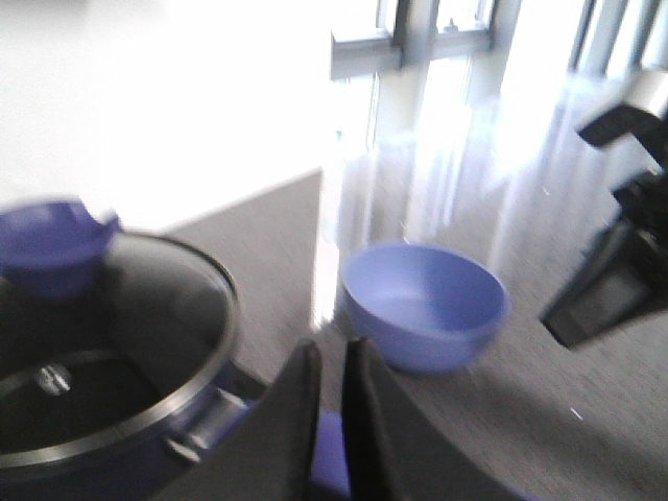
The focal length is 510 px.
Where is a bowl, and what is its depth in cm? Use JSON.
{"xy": [430, 305], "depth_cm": 51.2}
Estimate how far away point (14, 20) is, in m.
0.411
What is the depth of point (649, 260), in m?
0.314
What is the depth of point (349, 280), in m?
0.476
